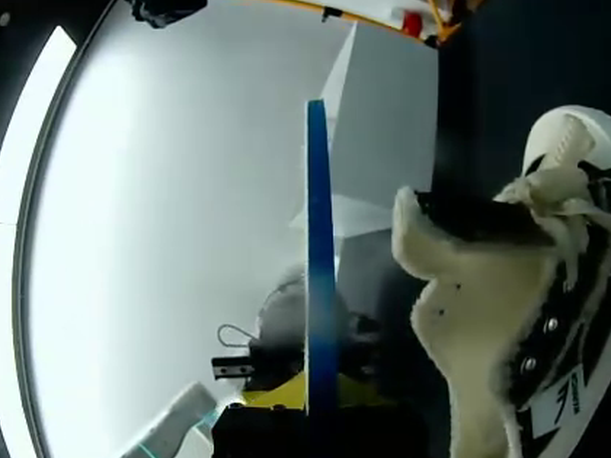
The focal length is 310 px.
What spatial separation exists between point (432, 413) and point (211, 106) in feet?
5.69

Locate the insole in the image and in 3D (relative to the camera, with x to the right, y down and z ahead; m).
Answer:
[317,255], at (0.004, 0.008, 0.097)

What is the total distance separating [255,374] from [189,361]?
1.51 meters

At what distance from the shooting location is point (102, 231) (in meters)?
1.48

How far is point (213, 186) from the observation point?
61.20 inches

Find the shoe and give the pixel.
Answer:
[541, 329]

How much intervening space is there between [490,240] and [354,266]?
1.782 ft

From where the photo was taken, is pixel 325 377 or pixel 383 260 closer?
pixel 325 377

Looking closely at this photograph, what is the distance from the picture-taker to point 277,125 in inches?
63.77

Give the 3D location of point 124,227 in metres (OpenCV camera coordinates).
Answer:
(-1.000, -0.036, 1.491)

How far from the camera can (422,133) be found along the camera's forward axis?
38.3cm

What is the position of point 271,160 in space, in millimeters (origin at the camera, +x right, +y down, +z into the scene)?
(-182, -365, 1600)

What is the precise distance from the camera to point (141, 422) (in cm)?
137.0

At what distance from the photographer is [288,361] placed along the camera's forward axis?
0.19m

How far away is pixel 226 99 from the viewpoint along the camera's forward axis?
5.254 feet

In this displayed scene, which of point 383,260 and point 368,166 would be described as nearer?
point 368,166

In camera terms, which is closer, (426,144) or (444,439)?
(444,439)

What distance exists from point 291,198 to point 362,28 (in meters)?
1.23

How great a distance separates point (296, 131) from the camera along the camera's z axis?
1.63 meters
